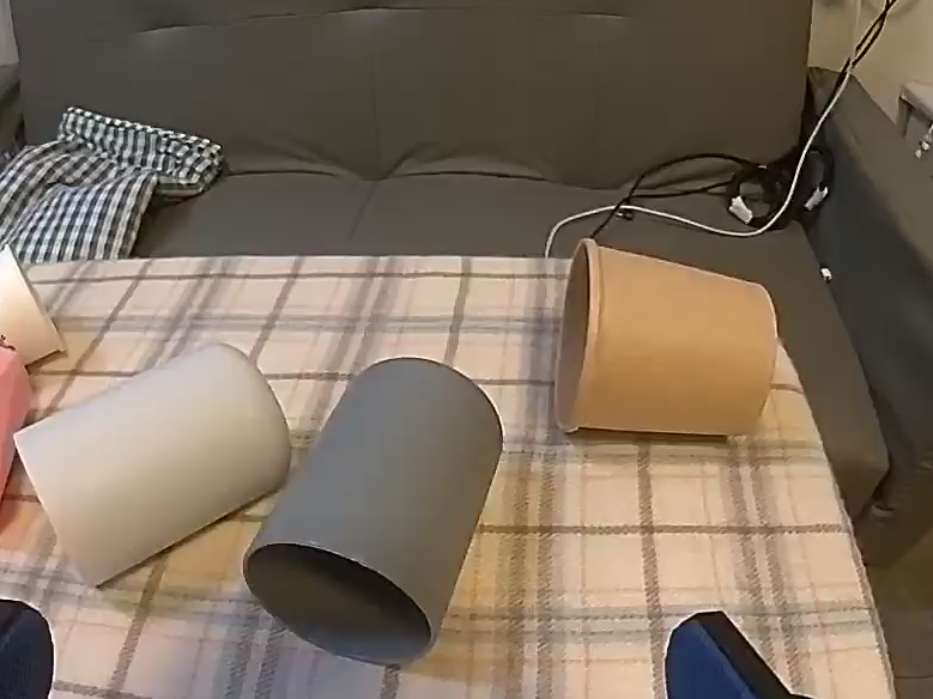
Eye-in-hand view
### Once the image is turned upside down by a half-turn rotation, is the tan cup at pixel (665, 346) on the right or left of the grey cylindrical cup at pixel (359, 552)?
Left.

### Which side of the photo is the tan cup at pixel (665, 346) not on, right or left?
Left.

